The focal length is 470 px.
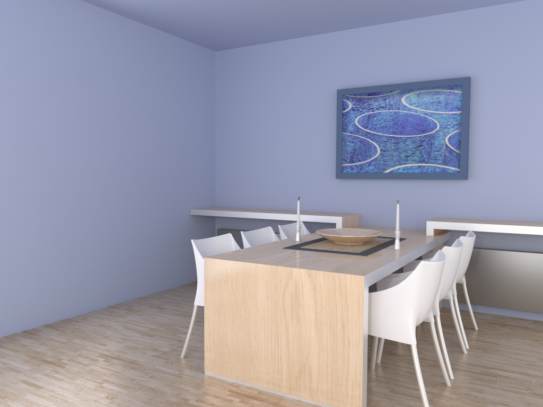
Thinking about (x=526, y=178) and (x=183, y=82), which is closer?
(x=526, y=178)

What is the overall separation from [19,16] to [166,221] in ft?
7.49

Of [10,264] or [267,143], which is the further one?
[267,143]

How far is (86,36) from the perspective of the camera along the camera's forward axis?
4055 millimetres

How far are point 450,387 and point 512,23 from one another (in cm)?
307

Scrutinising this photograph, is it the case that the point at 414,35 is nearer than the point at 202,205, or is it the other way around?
the point at 414,35

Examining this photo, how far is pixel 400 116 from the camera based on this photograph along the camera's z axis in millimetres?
4447

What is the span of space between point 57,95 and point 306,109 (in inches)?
95.8

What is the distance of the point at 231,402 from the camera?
2.51 m

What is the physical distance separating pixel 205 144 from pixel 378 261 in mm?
3266

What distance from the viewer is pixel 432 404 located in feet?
8.20

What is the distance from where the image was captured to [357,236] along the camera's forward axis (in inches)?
127

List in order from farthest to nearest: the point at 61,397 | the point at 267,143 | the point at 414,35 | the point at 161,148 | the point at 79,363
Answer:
the point at 267,143
the point at 161,148
the point at 414,35
the point at 79,363
the point at 61,397

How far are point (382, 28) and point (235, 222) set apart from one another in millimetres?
2638

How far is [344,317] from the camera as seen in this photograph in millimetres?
2380

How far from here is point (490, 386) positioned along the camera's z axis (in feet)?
8.92

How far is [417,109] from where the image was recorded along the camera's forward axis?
437cm

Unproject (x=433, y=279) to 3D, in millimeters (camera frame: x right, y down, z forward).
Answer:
(831, 388, 2414)

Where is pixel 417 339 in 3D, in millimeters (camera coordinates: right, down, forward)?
(1090, 1015, 3509)

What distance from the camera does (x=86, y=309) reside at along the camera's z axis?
4.14 m

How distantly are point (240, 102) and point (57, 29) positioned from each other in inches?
84.5

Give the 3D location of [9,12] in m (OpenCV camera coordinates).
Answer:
(-1.94, -1.41, 3.48)

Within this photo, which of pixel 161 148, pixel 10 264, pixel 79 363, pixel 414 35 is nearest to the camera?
pixel 79 363
